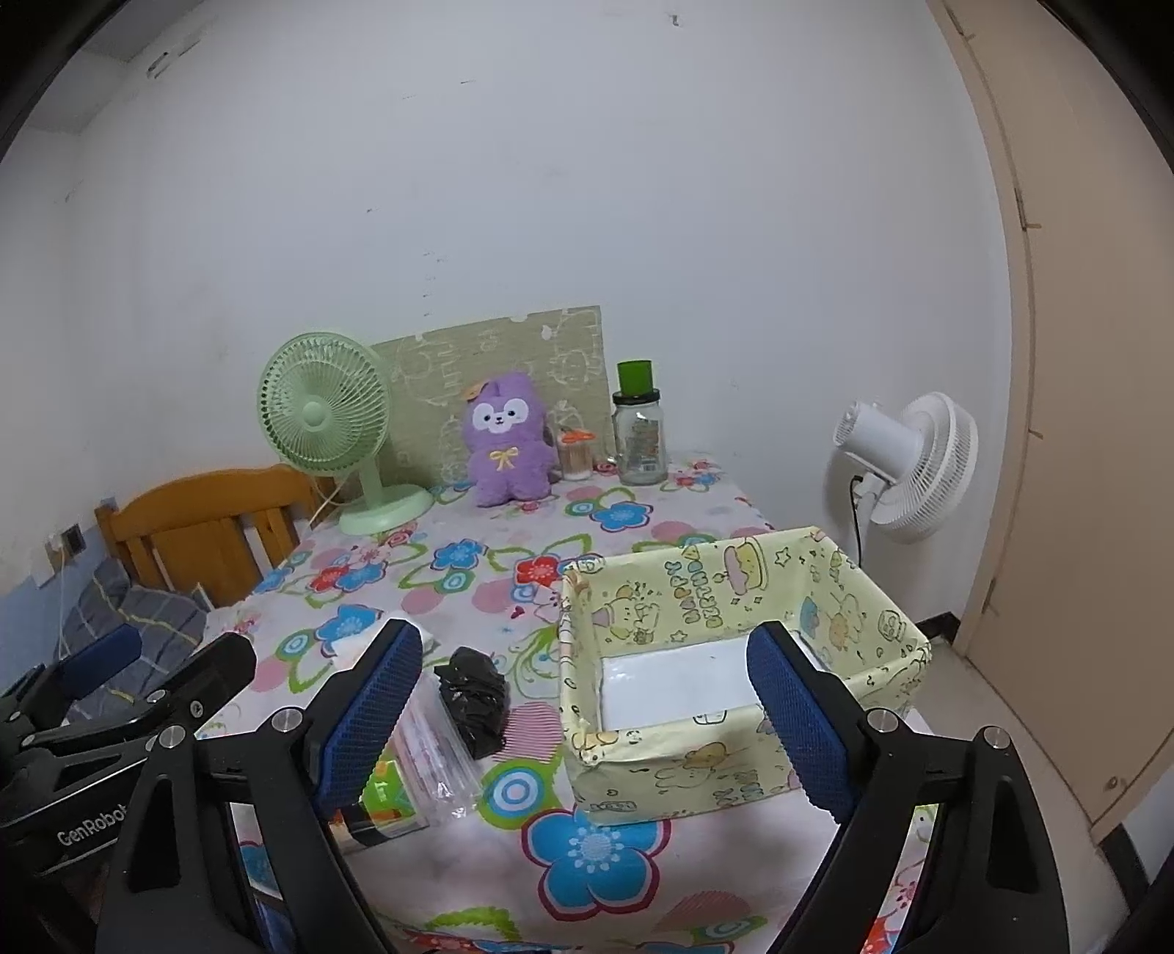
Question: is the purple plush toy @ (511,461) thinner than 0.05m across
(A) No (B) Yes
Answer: A

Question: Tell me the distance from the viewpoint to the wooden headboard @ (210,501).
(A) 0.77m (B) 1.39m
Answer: A

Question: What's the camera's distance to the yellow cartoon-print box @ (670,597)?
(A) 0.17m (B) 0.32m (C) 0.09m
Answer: B

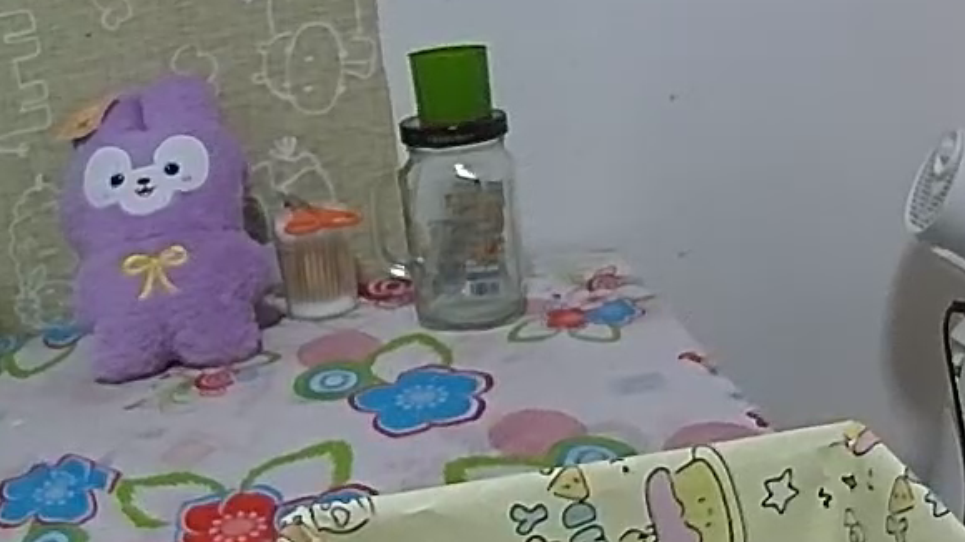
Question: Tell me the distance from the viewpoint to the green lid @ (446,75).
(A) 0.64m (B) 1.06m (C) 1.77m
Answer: A

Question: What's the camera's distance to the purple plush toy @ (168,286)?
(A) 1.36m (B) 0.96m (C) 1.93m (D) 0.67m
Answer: D

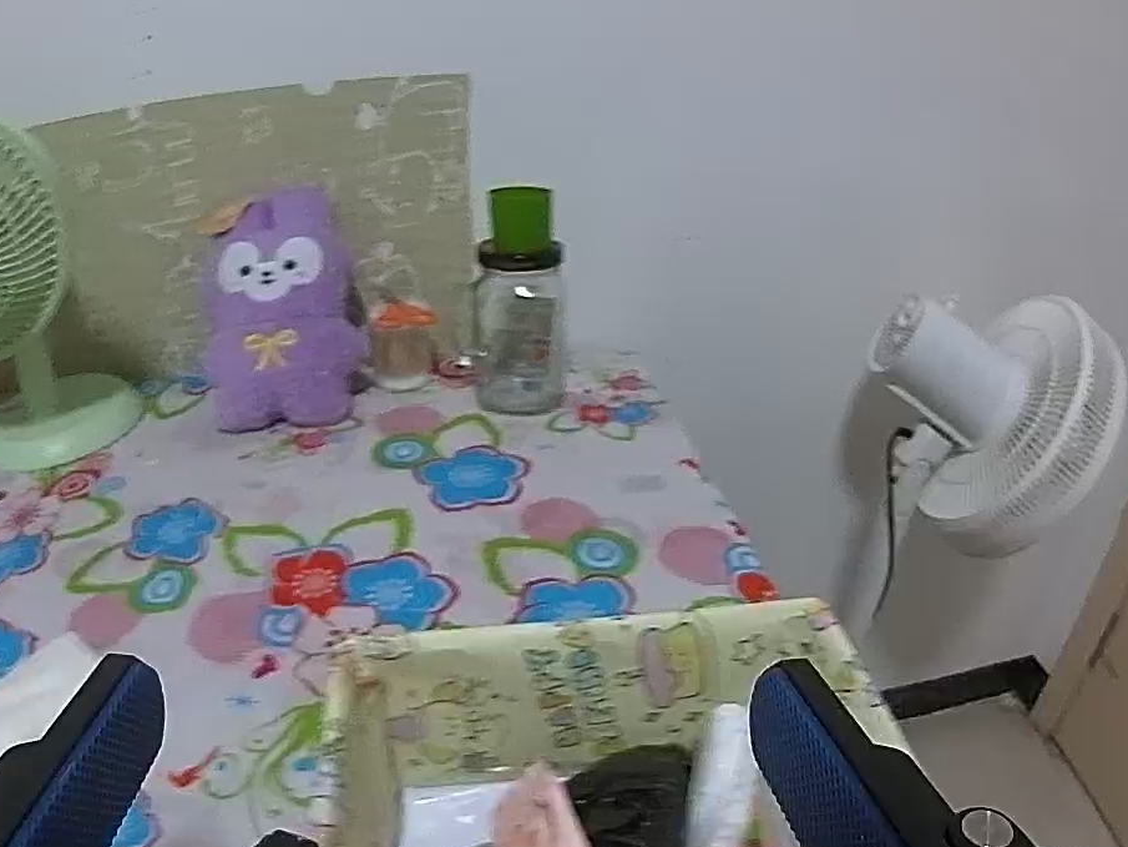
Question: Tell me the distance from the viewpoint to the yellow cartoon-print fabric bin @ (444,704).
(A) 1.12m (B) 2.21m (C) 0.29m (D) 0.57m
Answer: C

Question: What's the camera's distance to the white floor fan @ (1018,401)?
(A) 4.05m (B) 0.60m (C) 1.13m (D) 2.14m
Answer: B

